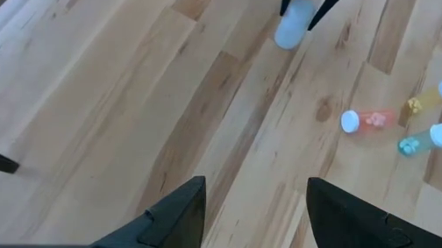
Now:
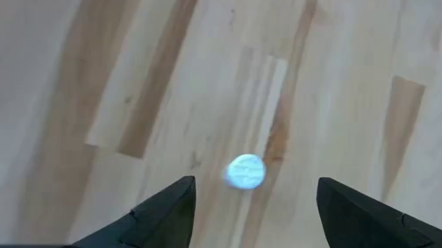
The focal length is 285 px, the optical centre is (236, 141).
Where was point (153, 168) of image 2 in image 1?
out of view
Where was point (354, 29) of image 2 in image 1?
[359, 179]
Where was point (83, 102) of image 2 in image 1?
hidden
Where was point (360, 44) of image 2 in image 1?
[361, 191]
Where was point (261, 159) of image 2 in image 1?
out of view
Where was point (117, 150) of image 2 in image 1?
hidden
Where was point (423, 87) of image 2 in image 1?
hidden
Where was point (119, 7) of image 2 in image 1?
[198, 139]
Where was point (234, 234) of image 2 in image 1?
out of view
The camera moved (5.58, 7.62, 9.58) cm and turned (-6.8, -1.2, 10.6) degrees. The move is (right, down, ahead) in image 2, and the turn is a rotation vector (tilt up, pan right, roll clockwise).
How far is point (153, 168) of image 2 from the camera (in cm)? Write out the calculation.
In image 1: out of view, so can't triangulate
Depth by eye ~ 21.6 cm
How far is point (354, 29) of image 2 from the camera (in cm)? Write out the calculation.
In image 1: (359, 179)
Lens distortion: small
Corrected for the turn = (359, 179) rotated by (6.8, 1.2, -10.6) degrees = (367, 121)
Disparity in y = 121 - 29 = 92 px
Pixels from centre = 121 - 141 = -20 px
Depth = (focal length * move down - pixels from centre * move ahead) / disparity = (285 * 7.62 - (-20) * 9.58) / 92 = (2171.7 - (-191.6)) / 92 = 2363.3 / 92 = 25.7 cm
